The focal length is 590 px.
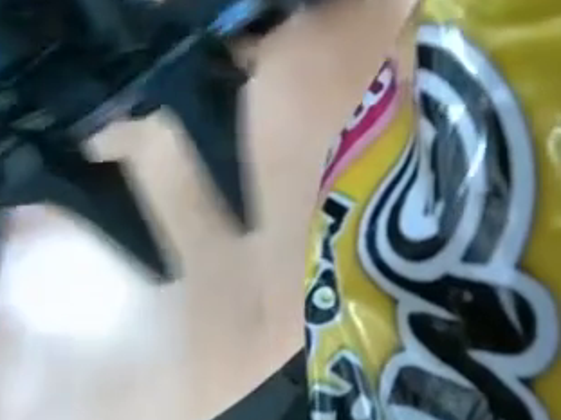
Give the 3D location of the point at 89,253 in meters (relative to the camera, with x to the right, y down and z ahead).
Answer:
(-0.127, 0.030, 0.430)

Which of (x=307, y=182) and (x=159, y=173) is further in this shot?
(x=159, y=173)

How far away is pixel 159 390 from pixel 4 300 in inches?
7.22

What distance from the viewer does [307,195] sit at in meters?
0.348

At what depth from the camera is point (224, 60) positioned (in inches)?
10.68

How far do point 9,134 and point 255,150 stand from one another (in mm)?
160

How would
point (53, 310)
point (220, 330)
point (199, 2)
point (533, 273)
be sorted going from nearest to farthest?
point (533, 273)
point (199, 2)
point (220, 330)
point (53, 310)

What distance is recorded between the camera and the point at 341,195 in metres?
0.072

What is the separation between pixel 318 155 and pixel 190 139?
4.66 inches

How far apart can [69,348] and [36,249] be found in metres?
0.112

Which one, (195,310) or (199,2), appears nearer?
(199,2)

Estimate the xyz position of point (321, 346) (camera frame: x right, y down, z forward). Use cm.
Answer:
(0.5, 1.6, 6.8)

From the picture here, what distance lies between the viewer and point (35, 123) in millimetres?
276

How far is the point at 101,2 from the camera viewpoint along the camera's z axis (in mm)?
252

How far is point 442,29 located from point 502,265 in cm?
2.6

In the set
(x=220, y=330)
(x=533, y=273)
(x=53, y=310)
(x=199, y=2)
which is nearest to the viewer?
(x=533, y=273)

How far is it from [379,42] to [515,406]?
14.55 inches

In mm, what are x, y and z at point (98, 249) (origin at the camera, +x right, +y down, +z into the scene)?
(-120, 27, 426)

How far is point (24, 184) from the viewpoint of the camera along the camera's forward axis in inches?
10.88

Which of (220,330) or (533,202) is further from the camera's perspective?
(220,330)

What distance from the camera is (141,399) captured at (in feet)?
1.074

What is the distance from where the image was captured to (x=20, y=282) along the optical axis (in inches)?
17.84

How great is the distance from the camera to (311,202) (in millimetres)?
343
